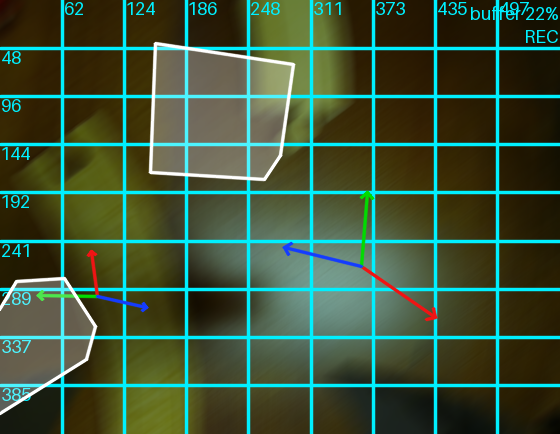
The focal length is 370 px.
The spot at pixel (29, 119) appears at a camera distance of 15 centimetres.
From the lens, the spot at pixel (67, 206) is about 14 centimetres away.
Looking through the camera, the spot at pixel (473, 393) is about 20 centimetres away.
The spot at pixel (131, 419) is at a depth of 15 centimetres.
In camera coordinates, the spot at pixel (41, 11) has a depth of 15 centimetres.
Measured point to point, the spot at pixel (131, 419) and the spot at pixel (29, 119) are 15 centimetres apart.
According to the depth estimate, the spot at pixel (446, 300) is 20 centimetres from the camera.
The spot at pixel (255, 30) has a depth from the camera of 17 centimetres.
